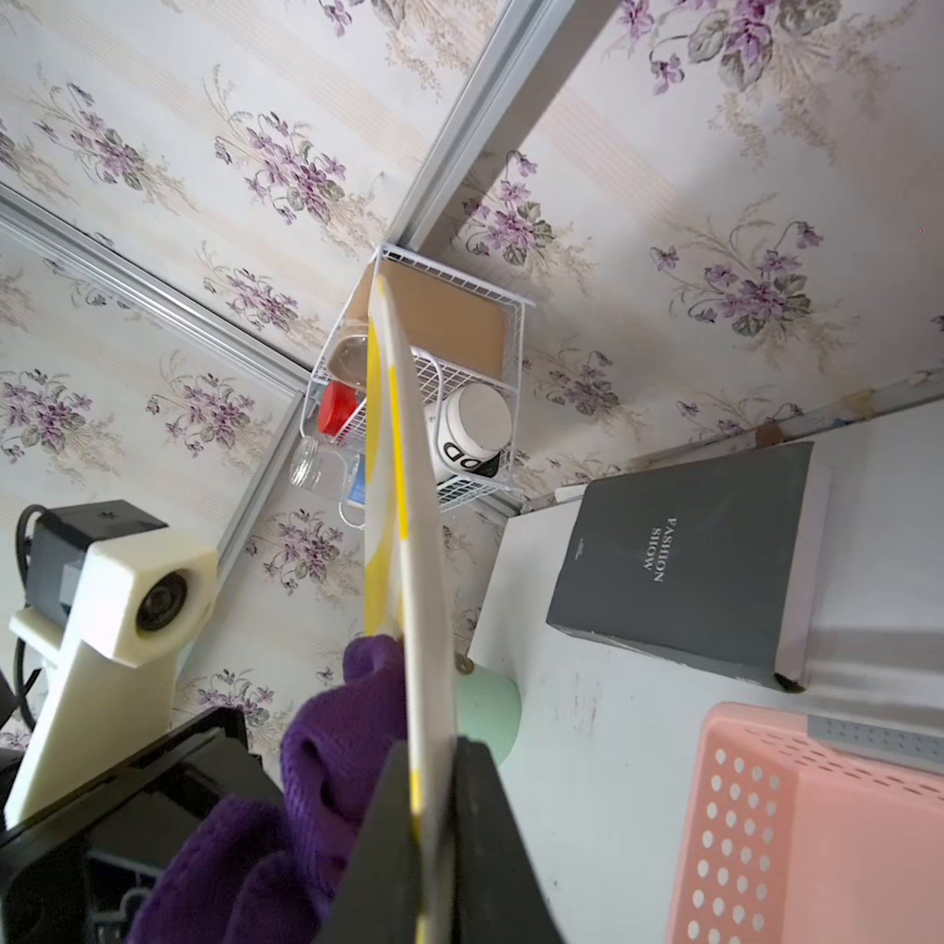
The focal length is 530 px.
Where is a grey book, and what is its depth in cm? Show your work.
Position in the image: (687, 575)
Endpoints: (674, 660), (699, 462)
Span in pixels = sqrt((699 - 674)^2 + (660 - 462)^2) = 200 px
Actual span: about 17.3 cm
Depth = focal length * actual span / span in pixels = 530 * 17.3 / 200 = 45.8 cm
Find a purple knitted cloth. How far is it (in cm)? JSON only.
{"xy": [252, 876], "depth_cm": 12.1}
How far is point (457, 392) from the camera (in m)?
0.46
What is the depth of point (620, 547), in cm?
55.4
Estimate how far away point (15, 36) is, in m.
0.49
